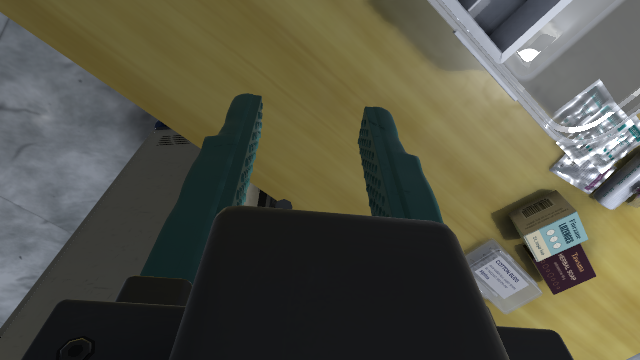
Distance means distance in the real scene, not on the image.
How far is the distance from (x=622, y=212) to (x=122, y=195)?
76.4cm

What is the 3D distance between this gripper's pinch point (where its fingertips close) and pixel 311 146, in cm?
25.8

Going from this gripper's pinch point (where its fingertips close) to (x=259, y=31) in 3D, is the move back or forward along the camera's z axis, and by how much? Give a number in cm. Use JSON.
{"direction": "forward", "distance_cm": 19.5}

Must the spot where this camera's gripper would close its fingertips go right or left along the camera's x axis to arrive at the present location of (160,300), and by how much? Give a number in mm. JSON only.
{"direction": "left", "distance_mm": 25}

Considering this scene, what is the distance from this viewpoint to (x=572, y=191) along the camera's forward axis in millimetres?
465

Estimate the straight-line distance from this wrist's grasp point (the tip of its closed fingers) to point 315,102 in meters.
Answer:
0.238

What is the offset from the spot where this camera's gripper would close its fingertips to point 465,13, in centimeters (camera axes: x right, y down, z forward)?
(9.9, -8.5, 9.9)

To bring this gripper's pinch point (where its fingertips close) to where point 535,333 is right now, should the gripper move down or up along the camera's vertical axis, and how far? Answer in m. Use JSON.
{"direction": "down", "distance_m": 0.050}

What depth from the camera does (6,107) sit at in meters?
1.137

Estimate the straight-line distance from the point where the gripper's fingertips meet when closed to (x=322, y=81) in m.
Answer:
0.232

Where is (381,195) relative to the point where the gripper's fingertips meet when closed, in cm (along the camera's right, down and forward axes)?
(2.2, 3.0, -4.7)

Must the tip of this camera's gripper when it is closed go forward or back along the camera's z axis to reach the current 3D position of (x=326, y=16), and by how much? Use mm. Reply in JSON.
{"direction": "forward", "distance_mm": 190}

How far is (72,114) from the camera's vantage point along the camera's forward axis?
3.785ft

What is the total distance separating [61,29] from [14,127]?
104.7cm

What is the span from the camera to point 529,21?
0.275 metres

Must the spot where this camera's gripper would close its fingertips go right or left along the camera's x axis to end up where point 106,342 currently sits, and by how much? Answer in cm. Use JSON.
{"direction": "left", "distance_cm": 2.7}

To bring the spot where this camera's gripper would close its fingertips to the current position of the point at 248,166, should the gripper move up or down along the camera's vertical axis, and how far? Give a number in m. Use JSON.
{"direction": "down", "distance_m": 0.021}

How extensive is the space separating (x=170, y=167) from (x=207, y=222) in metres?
0.769

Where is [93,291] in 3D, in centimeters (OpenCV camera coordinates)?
(-30.0, 14.8, 53.3)

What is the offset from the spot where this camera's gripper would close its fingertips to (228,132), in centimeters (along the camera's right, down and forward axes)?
(-2.6, 1.0, -3.6)
